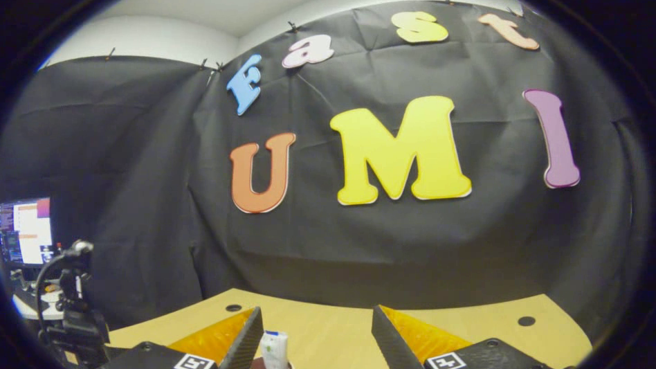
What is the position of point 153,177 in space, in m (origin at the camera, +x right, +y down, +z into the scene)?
(-0.809, -0.072, 0.799)

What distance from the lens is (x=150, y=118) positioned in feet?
2.652

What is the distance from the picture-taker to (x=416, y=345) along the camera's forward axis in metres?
0.074

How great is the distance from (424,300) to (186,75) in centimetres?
167.7

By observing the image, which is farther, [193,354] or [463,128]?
[463,128]

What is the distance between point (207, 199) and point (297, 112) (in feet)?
1.858

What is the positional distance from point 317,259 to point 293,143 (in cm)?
44.9

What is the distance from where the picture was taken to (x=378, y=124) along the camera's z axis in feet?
2.024

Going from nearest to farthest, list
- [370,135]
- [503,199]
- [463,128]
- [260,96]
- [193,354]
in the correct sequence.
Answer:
1. [193,354]
2. [503,199]
3. [463,128]
4. [370,135]
5. [260,96]

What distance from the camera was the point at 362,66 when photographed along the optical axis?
673mm

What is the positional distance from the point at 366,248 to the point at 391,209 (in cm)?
13.9

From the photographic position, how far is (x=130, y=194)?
2.244ft

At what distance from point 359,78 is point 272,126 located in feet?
1.267

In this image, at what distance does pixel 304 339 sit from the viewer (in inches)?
16.09

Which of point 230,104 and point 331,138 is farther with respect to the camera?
point 230,104

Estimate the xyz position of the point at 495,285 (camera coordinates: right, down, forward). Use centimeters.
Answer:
(45.8, 28.0, 40.2)

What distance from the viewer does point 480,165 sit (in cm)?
45.9

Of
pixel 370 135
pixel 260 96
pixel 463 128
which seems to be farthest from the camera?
pixel 260 96

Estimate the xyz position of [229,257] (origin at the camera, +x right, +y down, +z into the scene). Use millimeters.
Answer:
(-410, 336, 808)

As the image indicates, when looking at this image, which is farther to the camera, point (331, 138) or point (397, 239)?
point (331, 138)

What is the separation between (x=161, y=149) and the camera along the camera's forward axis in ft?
2.807

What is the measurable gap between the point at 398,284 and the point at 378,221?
0.212m

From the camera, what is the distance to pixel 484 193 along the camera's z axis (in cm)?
44.6
